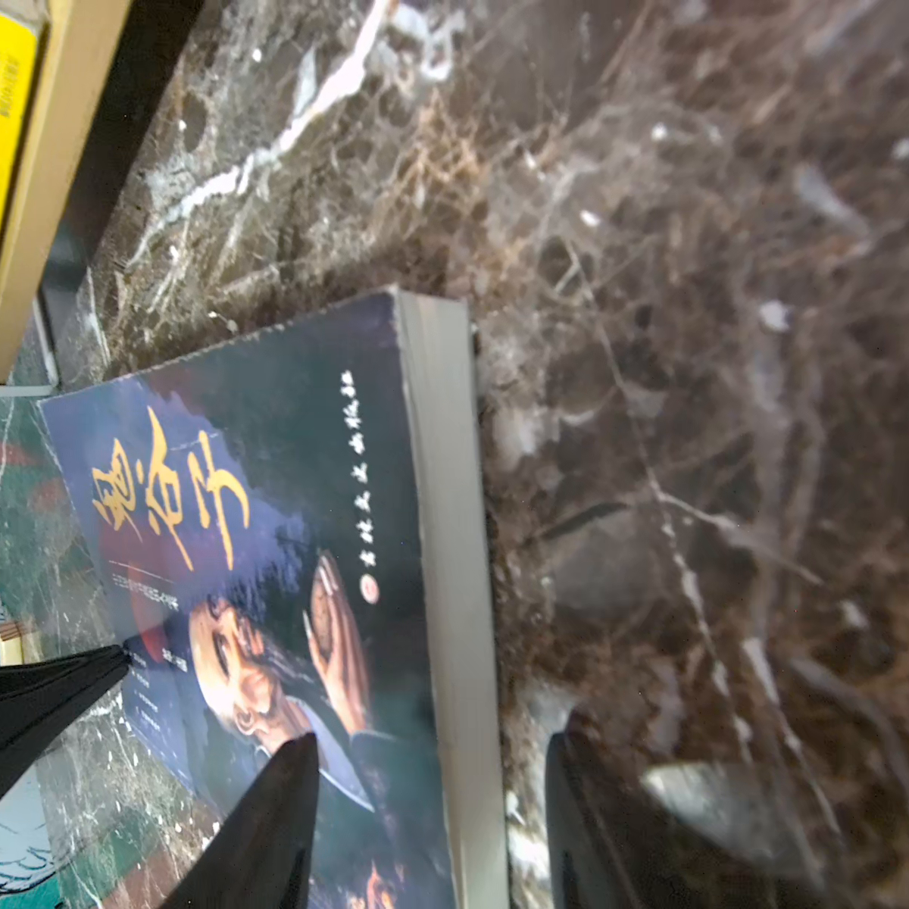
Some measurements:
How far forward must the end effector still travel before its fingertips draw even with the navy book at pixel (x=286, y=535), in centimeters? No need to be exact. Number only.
4
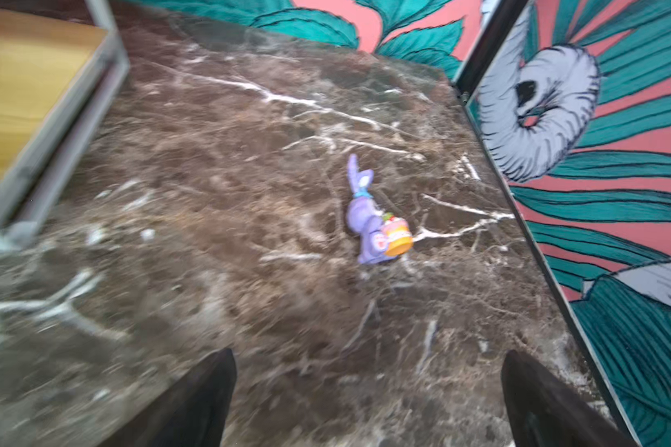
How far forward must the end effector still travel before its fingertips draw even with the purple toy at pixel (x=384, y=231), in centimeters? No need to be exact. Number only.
13
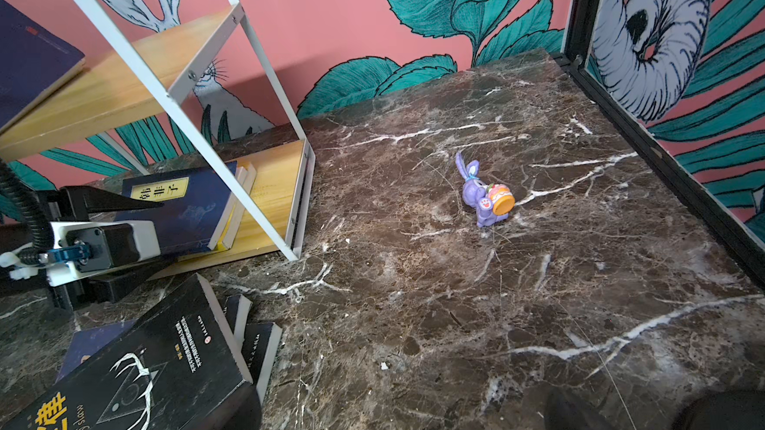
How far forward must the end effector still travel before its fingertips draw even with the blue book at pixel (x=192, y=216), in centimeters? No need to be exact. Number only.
28
